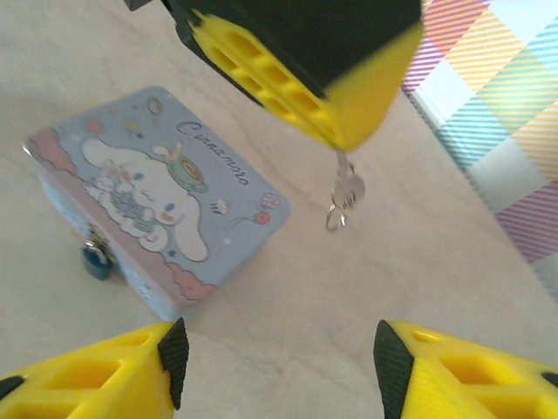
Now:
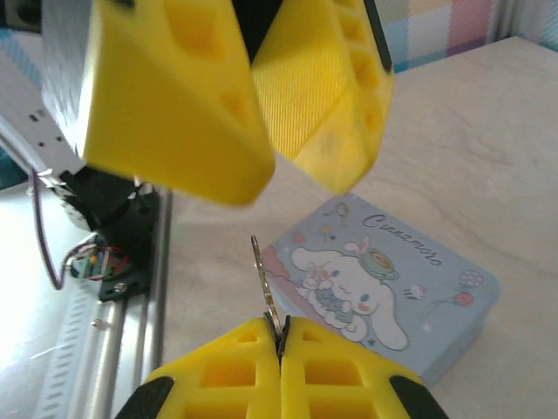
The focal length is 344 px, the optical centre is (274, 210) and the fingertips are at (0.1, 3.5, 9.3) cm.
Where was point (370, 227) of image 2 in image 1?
[184, 134]
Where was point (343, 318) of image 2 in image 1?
[142, 226]
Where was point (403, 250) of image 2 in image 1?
[214, 165]
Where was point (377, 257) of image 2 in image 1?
[188, 167]
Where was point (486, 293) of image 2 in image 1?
[279, 215]
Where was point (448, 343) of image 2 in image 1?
[244, 256]
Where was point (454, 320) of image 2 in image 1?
[251, 236]
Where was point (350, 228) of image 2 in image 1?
[162, 129]
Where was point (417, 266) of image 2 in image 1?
[225, 182]
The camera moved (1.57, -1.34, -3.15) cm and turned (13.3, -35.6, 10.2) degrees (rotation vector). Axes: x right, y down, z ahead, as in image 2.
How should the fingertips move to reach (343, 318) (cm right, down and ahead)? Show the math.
Match in image 1: (142, 226)
Lens distortion: small
Corrected for the turn = (142, 226) rotated by (-13.3, 35.6, -10.2) degrees = (375, 313)
Disparity in x = 375 - 343 = 32 px
Pixels from centre = 375 - 274 = 101 px
Depth = (focal length · move right - pixels from centre · move ahead) / disparity = (344 · 1.57 - 101 · (-3.15)) / 32 = (540.08 - (-318.15)) / 32 = 858.23 / 32 = 26.8 cm
Right of the camera = (x - centre x) · depth / focal length = (343 - 274) · 26.8 / 344 = 5.4 cm
Down from the camera = (y - centre y) · depth / focal length = (318 - 210) · 26.8 / 344 = 8.4 cm
Offset = (right, down, depth) - fingertips = (5.4, 8.4, 26.8) - (0.1, 3.5, 9.3) = (5.3, 4.9, 17.5) cm
If I closed now, would that point be between the fingertips? no
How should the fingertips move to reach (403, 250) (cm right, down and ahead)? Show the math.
Match in image 1: (214, 165)
Lens distortion: small
Corrected for the turn = (214, 165) rotated by (-13.3, 35.6, -10.2) degrees = (439, 239)
Disparity in x = 439 - 403 = 36 px
Pixels from centre = 439 - 274 = 165 px
Depth = (focal length · move right - pixels from centre · move ahead) / disparity = (344 · 1.57 - 165 · (-3.15)) / 36 = (540.08 - (-519.75)) / 36 = 1059.83 / 36 = 29.4 cm
Right of the camera = (x - centre x) · depth / focal length = (403 - 274) · 29.4 / 344 = 11.0 cm
Down from the camera = (y - centre y) · depth / focal length = (250 - 210) · 29.4 / 344 = 3.4 cm
Offset = (right, down, depth) - fingertips = (11.0, 3.4, 29.4) - (0.1, 3.5, 9.3) = (10.9, -0.1, 20.1) cm
If I closed now, would that point be between the fingertips? no
